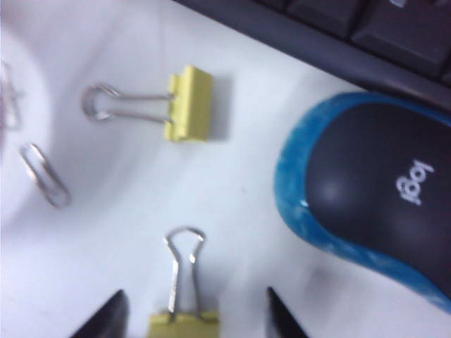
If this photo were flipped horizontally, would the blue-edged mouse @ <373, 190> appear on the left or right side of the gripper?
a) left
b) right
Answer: a
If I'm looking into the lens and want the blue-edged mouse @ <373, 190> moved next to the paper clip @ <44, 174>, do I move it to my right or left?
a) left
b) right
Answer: b
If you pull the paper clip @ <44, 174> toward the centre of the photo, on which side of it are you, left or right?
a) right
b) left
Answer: a
